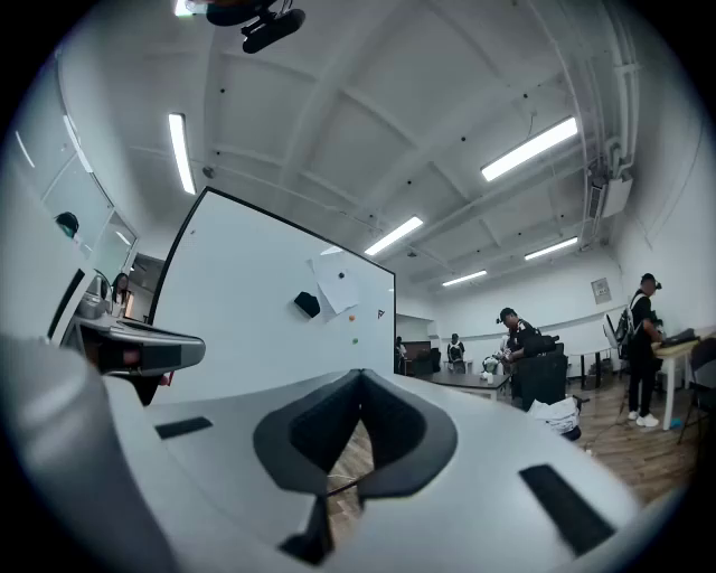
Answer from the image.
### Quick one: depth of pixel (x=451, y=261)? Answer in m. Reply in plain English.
It's roughly 4.60 meters from the lens.

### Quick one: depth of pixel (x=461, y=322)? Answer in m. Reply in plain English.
It's roughly 5.16 meters from the lens.

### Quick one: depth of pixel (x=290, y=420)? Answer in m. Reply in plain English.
It's roughly 0.05 meters from the lens.

